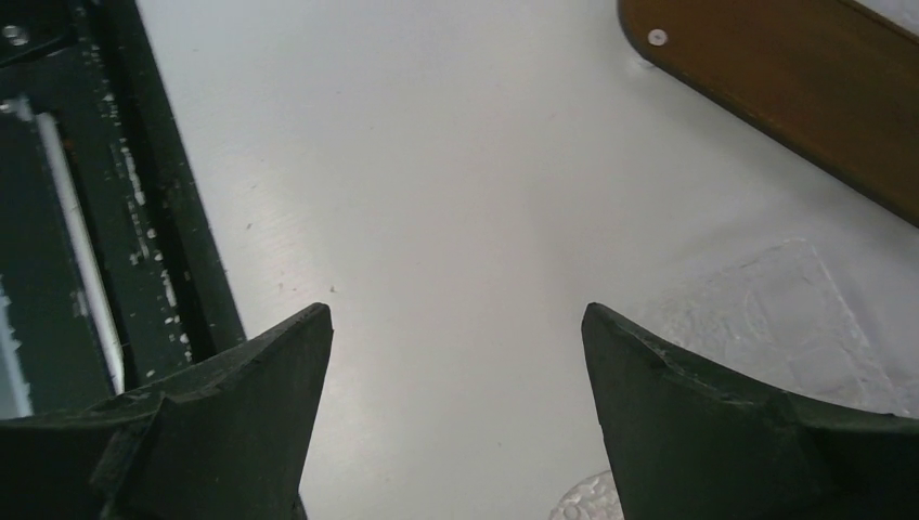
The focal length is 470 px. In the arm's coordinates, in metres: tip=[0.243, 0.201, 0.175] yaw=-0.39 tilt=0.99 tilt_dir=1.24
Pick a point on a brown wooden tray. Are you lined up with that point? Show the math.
Brown wooden tray: pixel (805, 64)
Where the gripper would land if lowered vertically: (481, 309)
Error right in the image ≈ 0.207 m
Error up in the image ≈ 0.154 m
Image right, in the arm's axes = (cos(yaw), sin(yaw)) = (cos(-0.39), sin(-0.39)) = (0.925, -0.380)
Image up, in the arm's axes = (-sin(yaw), cos(yaw)) = (0.380, 0.925)
Move = error right × image right + error up × image up = 0.207 × (0.925, -0.380) + 0.154 × (0.380, 0.925) = (0.250, 0.064) m
Target = tip + move = (0.243, 0.201) + (0.250, 0.064) = (0.493, 0.265) m
Length of the move = √(0.250² + 0.064²) = 0.258 m
Lined up (within 0.02 m)? 0.258 ≥ 0.02, so no
